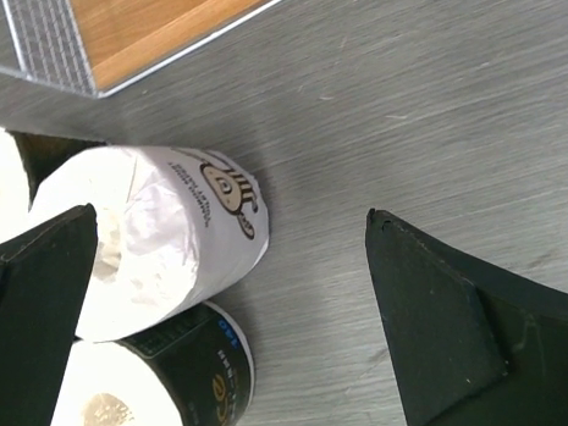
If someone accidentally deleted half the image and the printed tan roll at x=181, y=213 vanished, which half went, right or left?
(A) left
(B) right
A
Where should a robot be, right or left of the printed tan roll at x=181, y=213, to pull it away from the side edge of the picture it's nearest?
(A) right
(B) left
A
